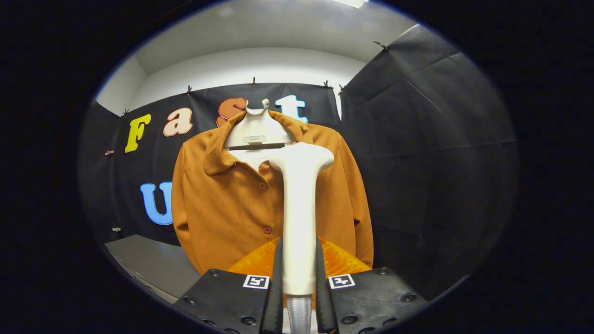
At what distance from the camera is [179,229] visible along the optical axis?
242 millimetres

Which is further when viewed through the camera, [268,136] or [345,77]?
[345,77]

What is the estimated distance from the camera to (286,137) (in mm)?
330

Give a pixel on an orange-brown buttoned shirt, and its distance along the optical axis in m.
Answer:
[222, 203], 0.278 m

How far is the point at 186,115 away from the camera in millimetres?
758

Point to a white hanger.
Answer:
(257, 130)

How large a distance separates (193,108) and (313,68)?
1.12 m

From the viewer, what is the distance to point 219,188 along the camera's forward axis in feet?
0.93

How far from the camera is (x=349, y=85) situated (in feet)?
3.12

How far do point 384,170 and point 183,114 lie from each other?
4.395 ft

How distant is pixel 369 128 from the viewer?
0.81m

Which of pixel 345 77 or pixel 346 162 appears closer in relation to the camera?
pixel 346 162

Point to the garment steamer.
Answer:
[299, 208]

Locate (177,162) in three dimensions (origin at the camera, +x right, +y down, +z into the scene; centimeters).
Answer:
(-30.9, -3.2, 29.2)

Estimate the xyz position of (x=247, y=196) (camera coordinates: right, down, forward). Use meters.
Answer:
(-0.104, 0.054, 0.285)

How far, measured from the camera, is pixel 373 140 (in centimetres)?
78.0

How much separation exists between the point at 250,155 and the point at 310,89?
3.483ft

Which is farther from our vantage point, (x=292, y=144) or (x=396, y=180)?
(x=396, y=180)

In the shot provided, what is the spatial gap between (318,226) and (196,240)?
276mm

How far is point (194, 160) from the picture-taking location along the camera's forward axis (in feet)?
0.95
